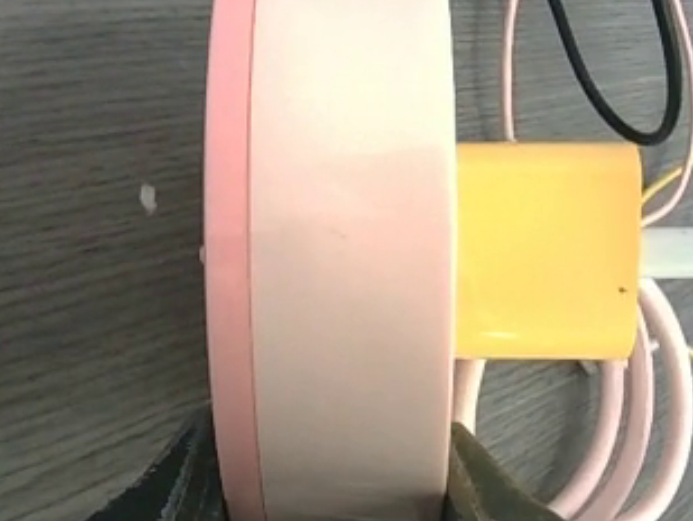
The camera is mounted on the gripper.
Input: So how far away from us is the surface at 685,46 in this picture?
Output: roughly 34.4 cm
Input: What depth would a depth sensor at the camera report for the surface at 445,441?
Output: roughly 10.5 cm
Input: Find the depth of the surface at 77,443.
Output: roughly 15.8 cm
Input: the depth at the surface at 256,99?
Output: roughly 10.0 cm
